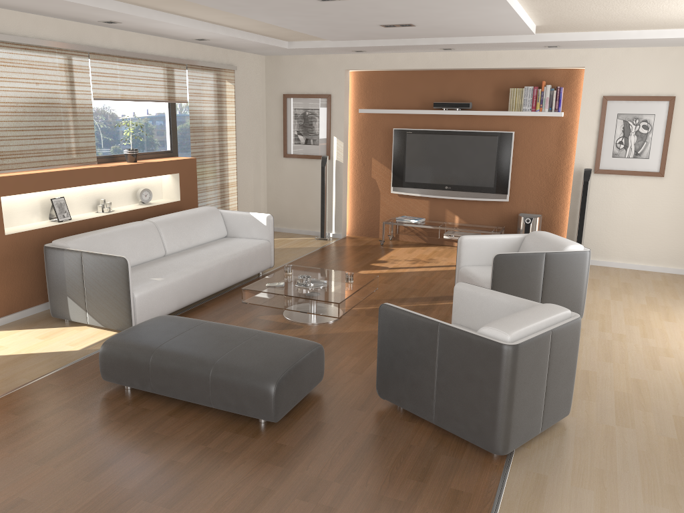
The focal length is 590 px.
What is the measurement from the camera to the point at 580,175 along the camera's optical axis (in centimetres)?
707

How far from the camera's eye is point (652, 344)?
15.5 ft

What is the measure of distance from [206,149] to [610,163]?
15.9 ft

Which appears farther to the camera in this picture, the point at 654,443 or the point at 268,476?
the point at 654,443

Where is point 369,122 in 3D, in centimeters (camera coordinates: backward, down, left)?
(-823, -186, -38)

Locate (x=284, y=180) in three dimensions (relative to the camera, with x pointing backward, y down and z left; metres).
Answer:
(-8.66, -1.11, 0.84)

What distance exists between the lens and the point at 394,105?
8.04 metres

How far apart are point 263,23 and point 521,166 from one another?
3690 millimetres

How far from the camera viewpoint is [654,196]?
680cm

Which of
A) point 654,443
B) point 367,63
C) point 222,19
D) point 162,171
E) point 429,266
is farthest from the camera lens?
point 367,63

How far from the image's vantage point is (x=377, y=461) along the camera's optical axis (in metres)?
3.07

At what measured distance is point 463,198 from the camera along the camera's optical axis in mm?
7847

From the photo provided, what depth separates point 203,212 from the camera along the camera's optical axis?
640cm

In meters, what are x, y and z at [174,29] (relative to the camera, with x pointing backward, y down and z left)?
(-5.79, -2.22, 1.64)

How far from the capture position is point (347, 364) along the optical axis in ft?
13.9

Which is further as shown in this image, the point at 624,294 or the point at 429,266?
the point at 429,266

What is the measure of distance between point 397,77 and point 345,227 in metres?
2.19

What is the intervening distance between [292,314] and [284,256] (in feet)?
7.22

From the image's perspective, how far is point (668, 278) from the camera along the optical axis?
21.9 feet

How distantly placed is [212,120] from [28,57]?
2617mm

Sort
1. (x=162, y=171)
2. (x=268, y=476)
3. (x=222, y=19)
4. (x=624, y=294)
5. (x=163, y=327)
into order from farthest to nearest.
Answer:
(x=162, y=171) > (x=624, y=294) > (x=222, y=19) > (x=163, y=327) > (x=268, y=476)

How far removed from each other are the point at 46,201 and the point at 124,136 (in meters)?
1.29

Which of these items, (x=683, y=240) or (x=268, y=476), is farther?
(x=683, y=240)
